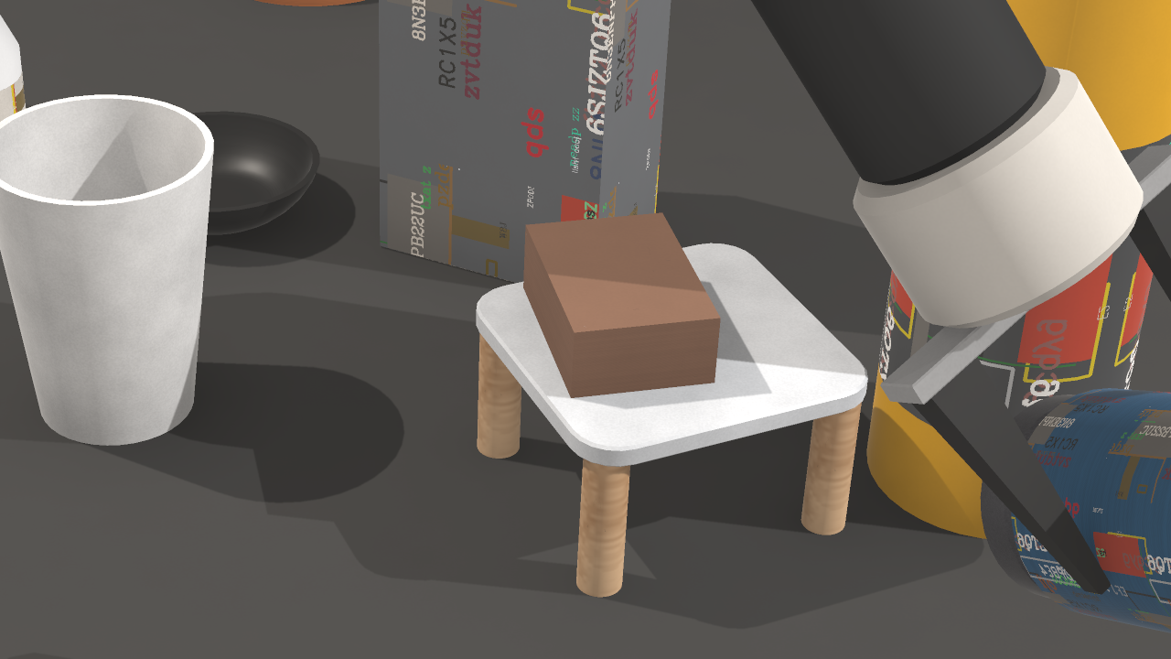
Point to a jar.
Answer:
[1104,500]

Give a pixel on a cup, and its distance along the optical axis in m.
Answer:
(107, 259), 0.766 m

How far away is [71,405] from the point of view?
80.9 cm

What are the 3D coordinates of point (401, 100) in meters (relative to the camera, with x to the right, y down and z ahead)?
(-0.074, -0.091, 0.902)

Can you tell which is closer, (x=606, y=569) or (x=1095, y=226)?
(x=1095, y=226)

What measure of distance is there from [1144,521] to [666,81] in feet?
1.823

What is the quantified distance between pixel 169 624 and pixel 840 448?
0.233 m

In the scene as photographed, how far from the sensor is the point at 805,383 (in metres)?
0.761

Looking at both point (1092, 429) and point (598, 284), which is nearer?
point (1092, 429)

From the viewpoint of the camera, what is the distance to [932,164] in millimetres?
543

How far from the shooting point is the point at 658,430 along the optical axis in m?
0.734

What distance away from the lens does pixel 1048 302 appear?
0.742 meters

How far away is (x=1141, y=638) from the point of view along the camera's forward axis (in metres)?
0.755

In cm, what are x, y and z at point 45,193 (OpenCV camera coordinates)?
(-19.6, -4.9, 82.0)

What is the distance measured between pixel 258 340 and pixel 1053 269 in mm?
414

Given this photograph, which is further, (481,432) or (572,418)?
(481,432)

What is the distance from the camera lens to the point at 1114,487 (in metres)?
0.578

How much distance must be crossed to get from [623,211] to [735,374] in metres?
0.171

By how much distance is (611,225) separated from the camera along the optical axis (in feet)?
2.599
